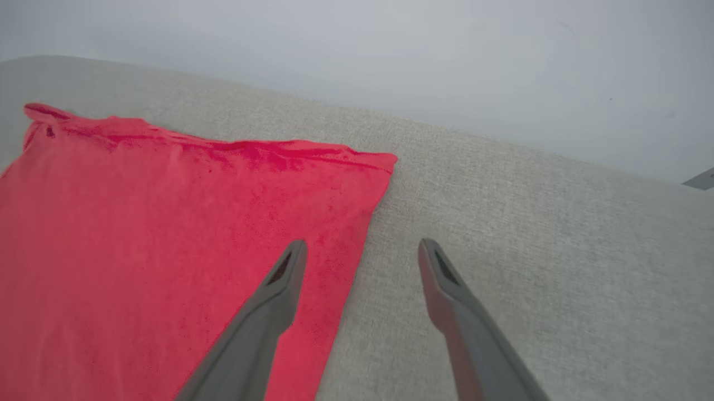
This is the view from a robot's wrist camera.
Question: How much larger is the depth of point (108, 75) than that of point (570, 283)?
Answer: 131 mm

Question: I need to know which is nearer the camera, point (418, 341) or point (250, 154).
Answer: point (418, 341)

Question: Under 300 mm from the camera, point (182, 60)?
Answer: no

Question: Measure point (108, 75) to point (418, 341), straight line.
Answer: 421 mm

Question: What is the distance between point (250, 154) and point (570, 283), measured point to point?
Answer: 255 mm

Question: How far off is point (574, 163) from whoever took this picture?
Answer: 226 mm

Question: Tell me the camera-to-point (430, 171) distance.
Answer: 222 mm

